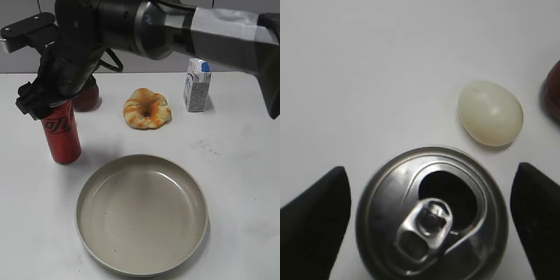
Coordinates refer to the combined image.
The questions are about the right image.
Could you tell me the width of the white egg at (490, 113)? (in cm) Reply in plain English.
My estimate is 5.0 cm.

